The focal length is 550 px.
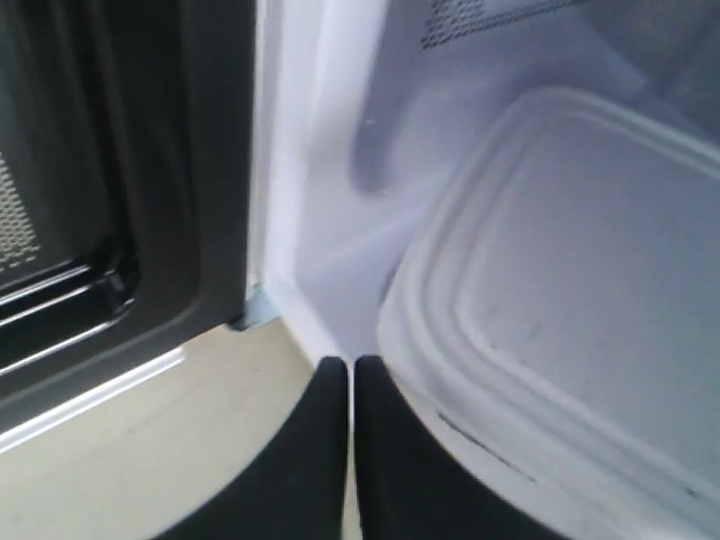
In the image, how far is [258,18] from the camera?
141 millimetres

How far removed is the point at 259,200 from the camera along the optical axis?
187mm

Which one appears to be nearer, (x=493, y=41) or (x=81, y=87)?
(x=81, y=87)

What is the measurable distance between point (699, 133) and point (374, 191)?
206 mm

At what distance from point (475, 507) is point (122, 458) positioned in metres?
0.183

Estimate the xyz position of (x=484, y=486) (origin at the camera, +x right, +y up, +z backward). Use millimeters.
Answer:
(16, -30, -70)

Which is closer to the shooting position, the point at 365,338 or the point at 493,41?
the point at 365,338

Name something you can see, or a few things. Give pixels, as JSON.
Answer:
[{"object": "white plastic container", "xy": [585, 259]}]

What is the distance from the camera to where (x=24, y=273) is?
0.557ft

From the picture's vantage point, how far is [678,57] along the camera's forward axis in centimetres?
29.9

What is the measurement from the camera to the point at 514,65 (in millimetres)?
252

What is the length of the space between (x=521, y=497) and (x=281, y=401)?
102mm

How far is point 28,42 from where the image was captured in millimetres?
126

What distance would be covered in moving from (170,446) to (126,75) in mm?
144

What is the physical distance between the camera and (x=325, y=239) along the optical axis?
20.7cm

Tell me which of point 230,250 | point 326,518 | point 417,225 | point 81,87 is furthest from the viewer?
point 417,225

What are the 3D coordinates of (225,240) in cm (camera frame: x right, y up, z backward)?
(-4.5, 0.2, -19.0)

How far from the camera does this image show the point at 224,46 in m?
0.138
